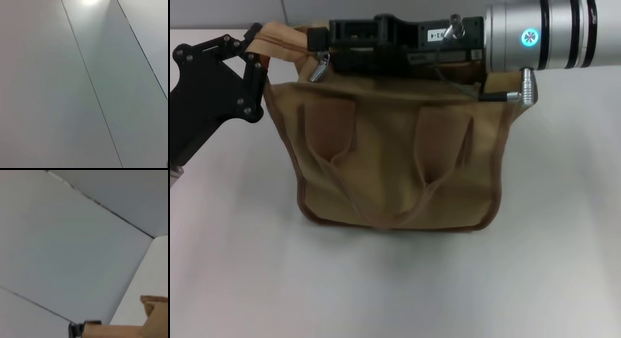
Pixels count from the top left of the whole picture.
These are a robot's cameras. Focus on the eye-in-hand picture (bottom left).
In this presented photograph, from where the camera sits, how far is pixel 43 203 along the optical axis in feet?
2.271

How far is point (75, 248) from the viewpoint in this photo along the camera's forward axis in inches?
28.27

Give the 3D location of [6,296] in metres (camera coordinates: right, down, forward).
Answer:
(-0.249, 0.135, 0.675)

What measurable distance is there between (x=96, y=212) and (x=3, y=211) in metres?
0.305

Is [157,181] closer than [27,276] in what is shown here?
Yes

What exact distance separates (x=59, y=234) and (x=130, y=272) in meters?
0.285

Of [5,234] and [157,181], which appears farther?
[5,234]

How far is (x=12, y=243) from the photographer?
0.675 m

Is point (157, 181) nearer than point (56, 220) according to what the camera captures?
Yes

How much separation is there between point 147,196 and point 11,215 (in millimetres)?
411

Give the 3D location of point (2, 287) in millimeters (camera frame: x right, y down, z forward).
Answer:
(-261, 108, 673)

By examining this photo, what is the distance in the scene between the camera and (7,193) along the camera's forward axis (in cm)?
66.6

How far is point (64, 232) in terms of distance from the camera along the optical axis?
709mm

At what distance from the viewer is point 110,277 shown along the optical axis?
0.744 metres

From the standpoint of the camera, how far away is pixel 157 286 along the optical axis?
59.9 cm

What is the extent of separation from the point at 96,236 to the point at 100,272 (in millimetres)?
124

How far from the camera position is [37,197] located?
68.8 centimetres
